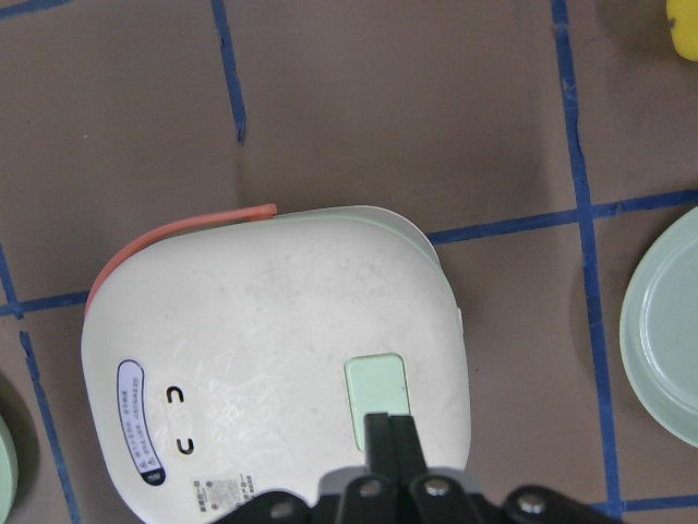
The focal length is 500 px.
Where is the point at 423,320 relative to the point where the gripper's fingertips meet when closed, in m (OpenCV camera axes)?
(0.019, -0.033, 0.058)

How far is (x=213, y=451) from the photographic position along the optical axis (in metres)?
0.23

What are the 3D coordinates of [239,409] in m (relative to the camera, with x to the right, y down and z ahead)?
(-0.053, 0.068, 0.228)

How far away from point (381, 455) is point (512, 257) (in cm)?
28.3

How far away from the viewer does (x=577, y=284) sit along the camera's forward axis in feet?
1.25

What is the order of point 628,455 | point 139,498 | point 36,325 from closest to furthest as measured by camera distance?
point 139,498, point 628,455, point 36,325

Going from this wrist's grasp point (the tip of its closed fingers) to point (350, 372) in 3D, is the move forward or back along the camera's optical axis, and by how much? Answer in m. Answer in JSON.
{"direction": "forward", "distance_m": 0.059}

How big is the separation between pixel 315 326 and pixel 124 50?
0.31 m

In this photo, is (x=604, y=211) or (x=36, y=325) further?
(x=36, y=325)

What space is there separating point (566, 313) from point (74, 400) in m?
0.43

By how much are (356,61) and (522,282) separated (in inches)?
8.24

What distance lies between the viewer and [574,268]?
0.38 m

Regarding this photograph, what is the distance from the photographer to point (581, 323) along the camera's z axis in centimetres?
38.7

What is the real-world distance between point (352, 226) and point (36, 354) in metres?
0.39

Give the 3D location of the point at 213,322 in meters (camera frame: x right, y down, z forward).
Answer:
(-0.063, 0.028, 0.224)

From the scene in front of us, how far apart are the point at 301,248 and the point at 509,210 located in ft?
0.70

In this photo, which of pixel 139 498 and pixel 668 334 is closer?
pixel 139 498

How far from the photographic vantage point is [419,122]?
0.38 metres

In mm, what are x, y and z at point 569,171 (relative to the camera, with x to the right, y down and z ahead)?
(157, -63, 369)

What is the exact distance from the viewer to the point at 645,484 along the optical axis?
0.40 meters

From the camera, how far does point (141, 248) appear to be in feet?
0.85

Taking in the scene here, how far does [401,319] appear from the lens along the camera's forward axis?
0.708ft

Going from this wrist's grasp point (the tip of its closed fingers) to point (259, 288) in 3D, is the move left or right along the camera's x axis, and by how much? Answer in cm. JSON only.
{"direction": "left", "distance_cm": 5.3}

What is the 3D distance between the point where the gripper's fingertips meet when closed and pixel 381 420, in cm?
1.3

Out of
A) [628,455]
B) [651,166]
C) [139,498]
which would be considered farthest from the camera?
[628,455]

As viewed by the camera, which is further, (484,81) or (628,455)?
(628,455)

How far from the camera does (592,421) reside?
1.309 feet
